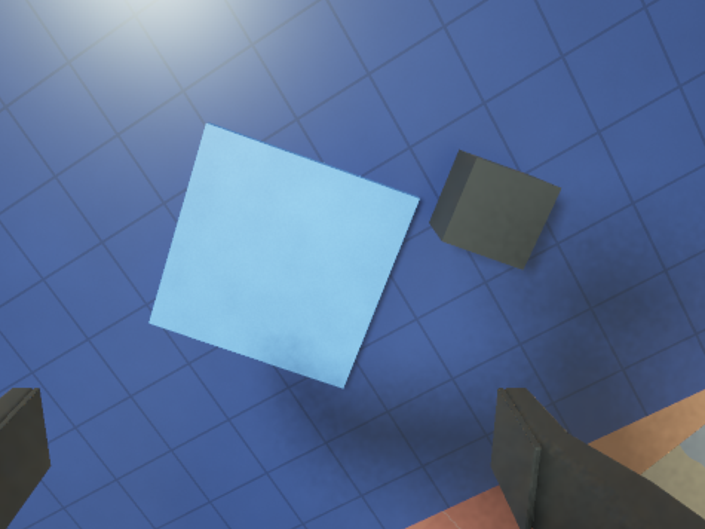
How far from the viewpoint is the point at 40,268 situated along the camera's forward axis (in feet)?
0.77

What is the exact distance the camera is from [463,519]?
0.27m

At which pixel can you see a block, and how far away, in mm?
(493, 210), 200 mm

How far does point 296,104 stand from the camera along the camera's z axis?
0.714 feet

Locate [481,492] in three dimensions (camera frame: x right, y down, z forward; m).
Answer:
(0.057, 0.102, 0.267)

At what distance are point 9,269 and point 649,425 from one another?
0.916 ft

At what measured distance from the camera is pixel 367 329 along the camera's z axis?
244 millimetres

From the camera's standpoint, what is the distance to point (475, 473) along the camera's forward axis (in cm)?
26.4

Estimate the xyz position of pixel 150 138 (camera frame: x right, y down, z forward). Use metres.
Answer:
(-0.078, -0.049, 0.220)

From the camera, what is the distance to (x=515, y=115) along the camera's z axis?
0.725 feet

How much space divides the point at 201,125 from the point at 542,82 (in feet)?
0.42

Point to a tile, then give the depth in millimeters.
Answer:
(279, 256), 228 millimeters

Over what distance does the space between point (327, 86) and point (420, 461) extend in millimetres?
165

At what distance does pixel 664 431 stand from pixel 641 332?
49 mm

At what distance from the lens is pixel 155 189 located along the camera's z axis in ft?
0.74

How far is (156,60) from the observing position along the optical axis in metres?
0.21
